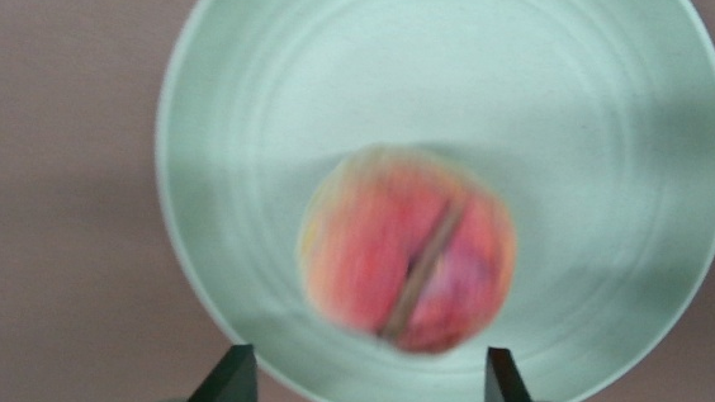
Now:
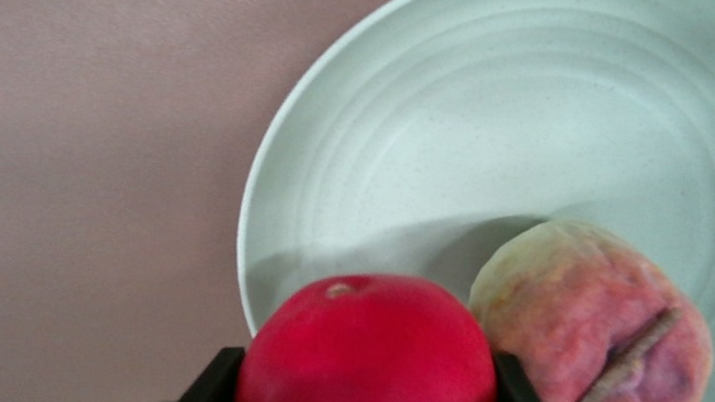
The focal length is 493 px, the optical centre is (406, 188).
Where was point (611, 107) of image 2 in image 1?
[511, 36]
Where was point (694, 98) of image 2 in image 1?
[589, 30]
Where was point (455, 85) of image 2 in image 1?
[366, 8]
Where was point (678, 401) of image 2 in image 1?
moved
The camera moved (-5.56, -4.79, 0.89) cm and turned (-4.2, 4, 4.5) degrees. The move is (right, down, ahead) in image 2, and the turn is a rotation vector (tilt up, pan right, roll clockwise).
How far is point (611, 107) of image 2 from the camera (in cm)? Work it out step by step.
Same point in image 1: (511, 36)
Lens distortion: small
Without the rotation = (511, 36) rotated by (4.2, -4, -4.5) degrees = (464, -9)
Parallax in x = 464 - 611 = -147 px
Pixels from centre = 464 - 406 = 58 px
Depth = (focal length × move right - pixels from centre × move ahead) / parallax = (493 × (-5.56) - 58 × 0.89) / (-147) = (-2741.08 - 51.62) / (-147) = -2792.7 / (-147) = 19.0 cm
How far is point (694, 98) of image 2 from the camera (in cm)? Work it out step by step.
Same point in image 1: (589, 30)
Lens distortion: small
Without the rotation = (589, 30) rotated by (4.2, -4, -4.5) degrees = (541, -20)
Parallax in x = 541 - 694 = -153 px
Pixels from centre = 541 - 406 = 135 px
Depth = (focal length × move right - pixels from centre × move ahead) / parallax = (493 × (-5.56) - 135 × 0.89) / (-153) = (-2741.08 - 120.15) / (-153) = -2861.23 / (-153) = 18.7 cm
